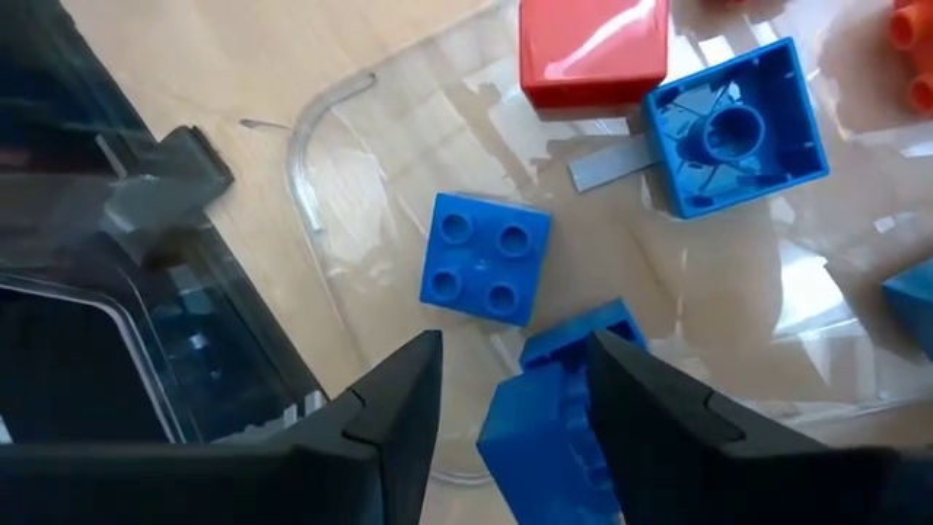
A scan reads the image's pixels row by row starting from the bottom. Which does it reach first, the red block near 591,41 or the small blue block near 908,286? the small blue block
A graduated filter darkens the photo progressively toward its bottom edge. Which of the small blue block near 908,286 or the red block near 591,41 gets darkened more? the small blue block
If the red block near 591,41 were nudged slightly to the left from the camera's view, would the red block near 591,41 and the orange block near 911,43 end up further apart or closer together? further apart
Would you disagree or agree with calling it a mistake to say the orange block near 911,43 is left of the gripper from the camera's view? agree
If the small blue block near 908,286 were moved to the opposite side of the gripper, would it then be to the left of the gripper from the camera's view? yes
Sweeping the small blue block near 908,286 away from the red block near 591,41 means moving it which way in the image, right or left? right
